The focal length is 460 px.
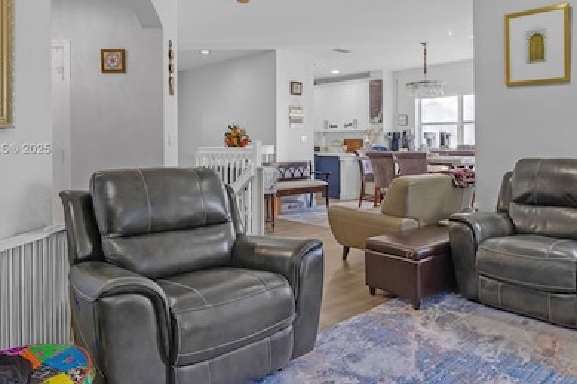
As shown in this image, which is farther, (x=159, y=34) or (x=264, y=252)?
(x=159, y=34)

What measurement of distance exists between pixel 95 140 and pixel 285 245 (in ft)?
9.08

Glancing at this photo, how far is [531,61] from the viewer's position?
3.66 metres

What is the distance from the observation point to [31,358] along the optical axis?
1830mm

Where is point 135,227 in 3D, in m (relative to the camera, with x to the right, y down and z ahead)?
(-0.76, 0.17, 2.45)

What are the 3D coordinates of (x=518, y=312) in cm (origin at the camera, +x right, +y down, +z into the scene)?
(147, 76, 287)

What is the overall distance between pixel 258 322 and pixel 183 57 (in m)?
7.13

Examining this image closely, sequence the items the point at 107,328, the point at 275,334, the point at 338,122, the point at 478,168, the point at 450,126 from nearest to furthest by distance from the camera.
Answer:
the point at 107,328, the point at 275,334, the point at 478,168, the point at 450,126, the point at 338,122

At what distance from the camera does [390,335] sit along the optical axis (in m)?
2.71

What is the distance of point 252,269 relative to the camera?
252cm

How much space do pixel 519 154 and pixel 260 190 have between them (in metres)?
2.38

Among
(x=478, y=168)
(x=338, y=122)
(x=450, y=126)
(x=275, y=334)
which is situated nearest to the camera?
(x=275, y=334)

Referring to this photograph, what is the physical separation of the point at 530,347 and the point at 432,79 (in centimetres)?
722

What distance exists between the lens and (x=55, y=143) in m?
4.44

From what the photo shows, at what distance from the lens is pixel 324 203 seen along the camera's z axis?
8288 mm

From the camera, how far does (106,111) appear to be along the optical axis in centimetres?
439

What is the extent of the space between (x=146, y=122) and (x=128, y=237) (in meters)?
2.13

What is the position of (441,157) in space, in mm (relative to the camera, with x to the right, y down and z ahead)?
(2580, -579, 7505)

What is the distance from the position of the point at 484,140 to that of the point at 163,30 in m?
3.13

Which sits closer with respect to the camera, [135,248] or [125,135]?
[135,248]

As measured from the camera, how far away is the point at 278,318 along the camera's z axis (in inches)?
87.4

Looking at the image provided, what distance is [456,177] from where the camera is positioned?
13.4 ft
